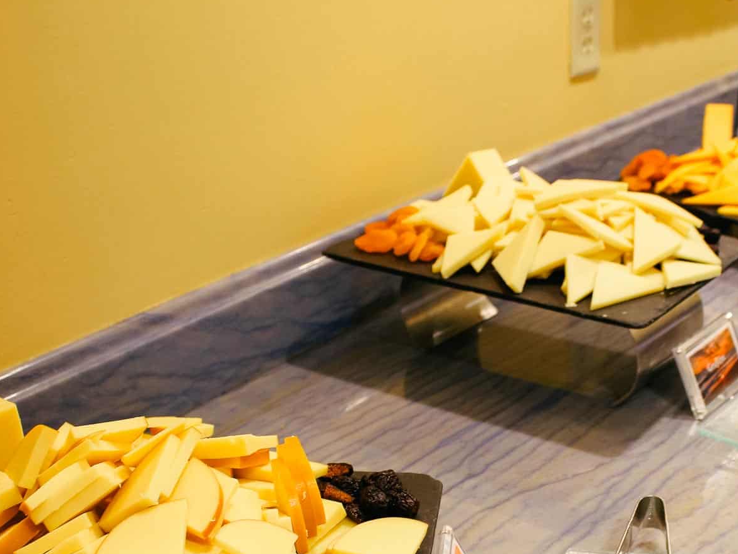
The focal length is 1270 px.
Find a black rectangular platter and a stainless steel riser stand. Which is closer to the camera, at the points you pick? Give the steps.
Black rectangular platter: at (538, 288), depth: about 123.4 cm
Stainless steel riser stand: at (544, 341), depth: about 138.2 cm
Depths: 123.4 < 138.2
Answer: black rectangular platter
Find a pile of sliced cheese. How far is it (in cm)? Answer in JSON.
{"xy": [564, 234], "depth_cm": 126.4}
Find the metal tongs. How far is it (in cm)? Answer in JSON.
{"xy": [638, 521], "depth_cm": 108.2}
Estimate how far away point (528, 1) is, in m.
1.552
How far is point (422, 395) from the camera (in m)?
1.314
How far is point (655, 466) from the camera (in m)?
1.187
